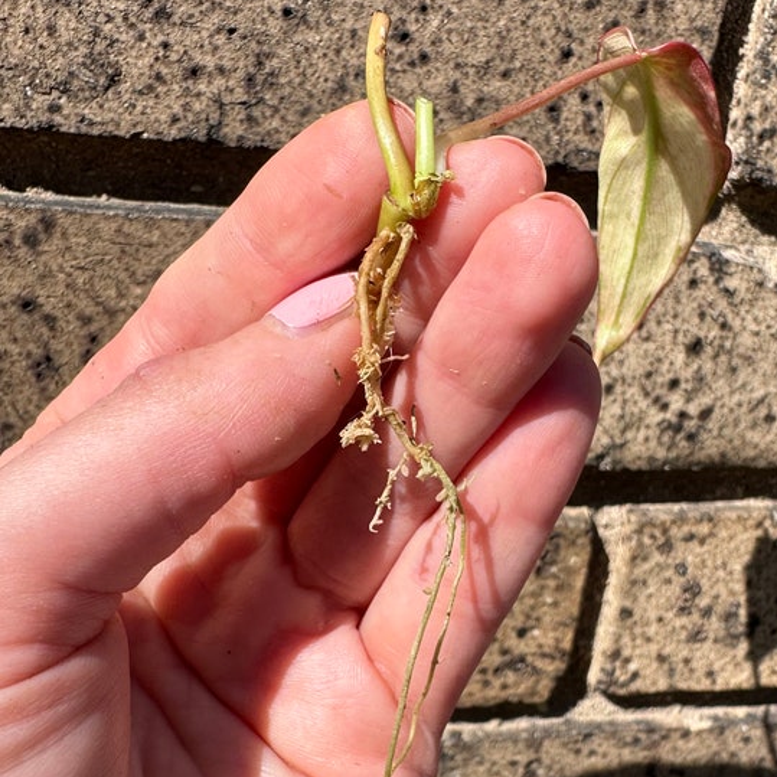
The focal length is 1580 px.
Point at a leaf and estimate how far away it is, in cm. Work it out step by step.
Location: (653, 178)
Opposite edges: (601, 361), (672, 42)
Apparent size = sqrt((672 - 601)**2 + (361 - 42)**2) = 327 px
True size ~ 4.7 cm
Distance from the camera = focal length * true size / apparent size = 1580 * 4.7 / 327 = 22.7 cm
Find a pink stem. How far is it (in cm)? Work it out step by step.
Location: (538, 100)
Opposite edges: (438, 144), (646, 51)
Apparent size = sqrt((646 - 438)**2 + (144 - 51)**2) = 228 px
True size ~ 3.1 cm
Distance from the camera = focal length * true size / apparent size = 1580 * 3.1 / 228 = 21.5 cm
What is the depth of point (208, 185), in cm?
25.6
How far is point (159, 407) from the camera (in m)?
0.20
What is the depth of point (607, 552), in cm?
29.2
